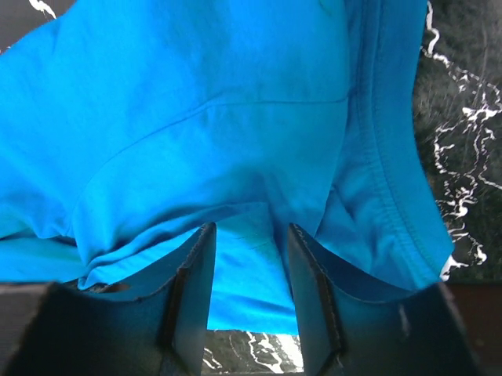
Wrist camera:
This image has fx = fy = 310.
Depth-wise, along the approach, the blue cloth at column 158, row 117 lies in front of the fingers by 5 cm.
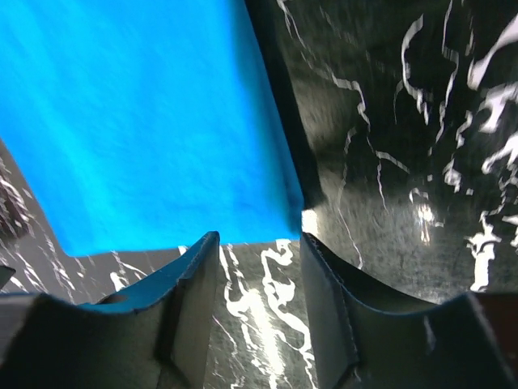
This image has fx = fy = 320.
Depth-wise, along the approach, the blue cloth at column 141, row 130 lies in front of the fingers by 7 cm.
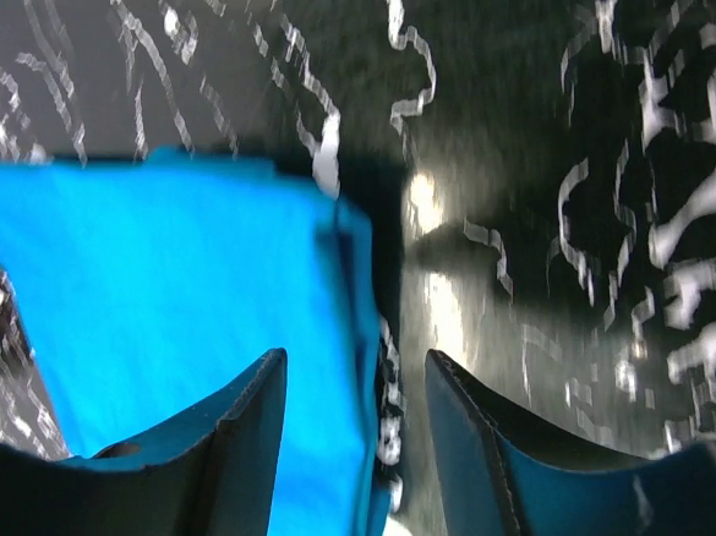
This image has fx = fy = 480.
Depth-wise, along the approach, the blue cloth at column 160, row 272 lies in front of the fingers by 6 cm.
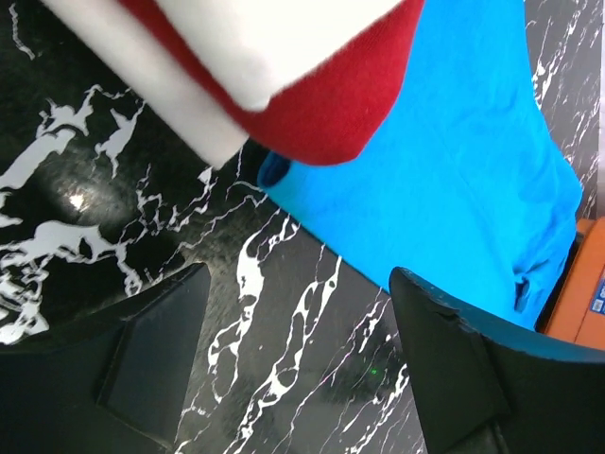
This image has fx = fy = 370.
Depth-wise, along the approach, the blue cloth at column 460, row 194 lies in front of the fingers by 14 cm.
